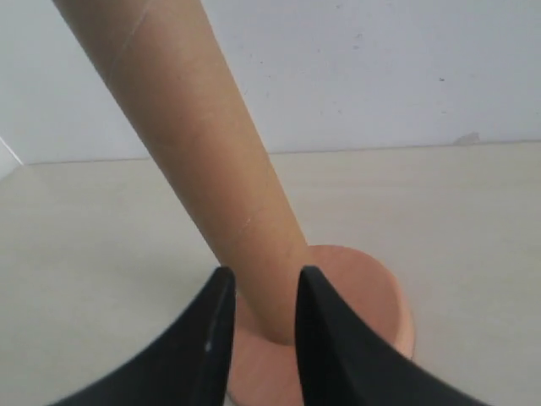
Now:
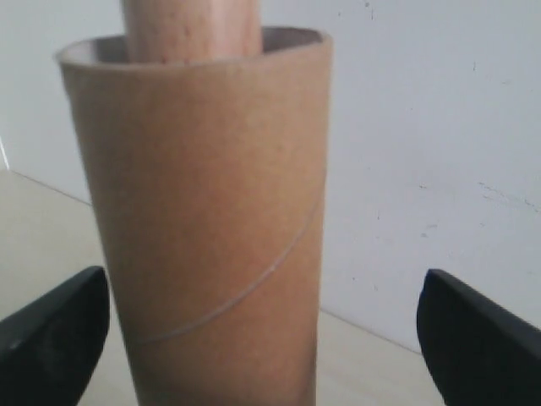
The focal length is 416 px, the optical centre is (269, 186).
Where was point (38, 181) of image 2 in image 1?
[51, 161]
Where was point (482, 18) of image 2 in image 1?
out of view
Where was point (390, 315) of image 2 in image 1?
[358, 129]
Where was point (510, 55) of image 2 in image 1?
out of view
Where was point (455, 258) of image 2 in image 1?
[383, 53]
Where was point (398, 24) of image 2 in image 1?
out of view
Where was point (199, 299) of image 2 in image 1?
[124, 21]
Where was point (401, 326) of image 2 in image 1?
[370, 132]
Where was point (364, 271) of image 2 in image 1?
[326, 102]
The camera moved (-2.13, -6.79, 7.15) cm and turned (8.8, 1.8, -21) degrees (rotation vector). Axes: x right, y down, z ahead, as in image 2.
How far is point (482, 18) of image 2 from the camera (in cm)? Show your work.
In image 1: out of view, so can't triangulate
Depth ≈ 22.7 cm
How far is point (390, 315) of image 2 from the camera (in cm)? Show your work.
In image 1: (358, 129)
Lens distortion: small
With the camera's turn undone = (358, 129) rotated by (-8.8, -1.8, 21) degrees = (347, 225)
Disparity in y = 225 - 315 = -90 px
Pixels from centre = 225 - 186 = 39 px
Depth = (focal length * move down - pixels from centre * move ahead) / disparity = (416 * (-6.79) - 39 * 7.15) / (-90) = (-2824.64 - 278.85) / (-90) = -3103.49 / (-90) = 34.5 cm
